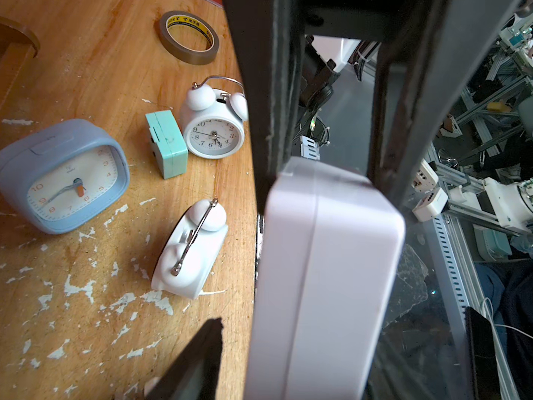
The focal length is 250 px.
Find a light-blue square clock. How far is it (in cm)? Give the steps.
Position in the image: (60, 174)
Opposite edges: (39, 131), (89, 219)
Size in pixels = √((89 − 39)² + (219 − 131)²) = 101 px
Actual size ≈ 9.3 cm
Depth = focal length × actual size / size in pixels = 250 × 9.3 / 101 = 23.0 cm
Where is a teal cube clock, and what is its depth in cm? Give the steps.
Position in the image: (167, 141)
Opposite edges: (152, 148), (182, 137)
Size in pixels = √((182 − 152)² + (148 − 137)²) = 32 px
Actual size ≈ 3.7 cm
Depth = focal length × actual size / size in pixels = 250 × 3.7 / 32 = 28.9 cm
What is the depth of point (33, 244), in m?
0.246
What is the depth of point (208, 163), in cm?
37.6
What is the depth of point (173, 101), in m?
0.389
